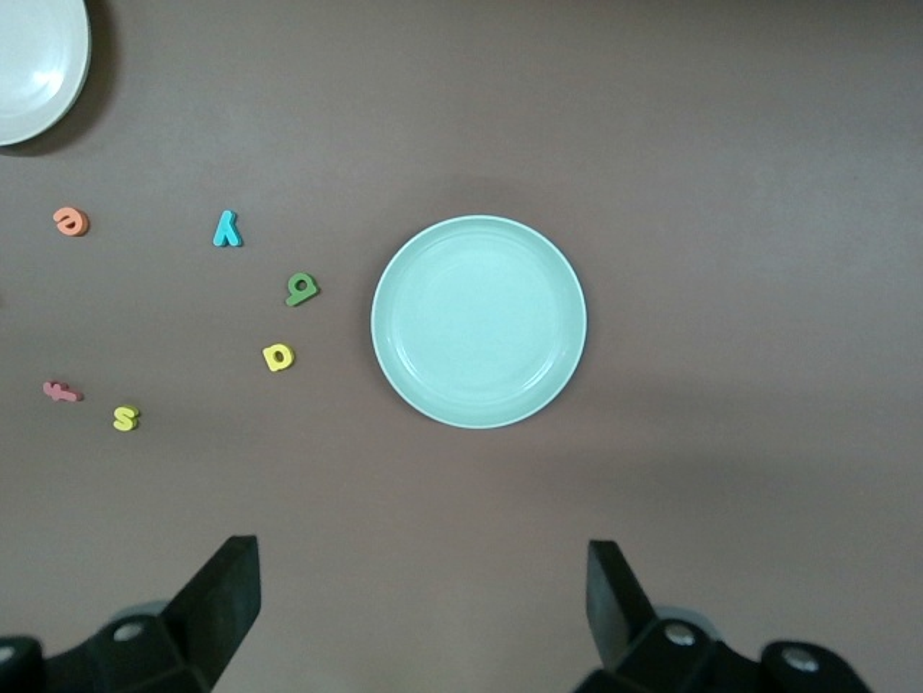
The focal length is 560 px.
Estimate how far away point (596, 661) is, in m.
0.605
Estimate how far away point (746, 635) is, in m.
0.599
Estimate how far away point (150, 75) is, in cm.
50.4
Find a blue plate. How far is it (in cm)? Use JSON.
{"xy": [479, 309], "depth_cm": 53.4}
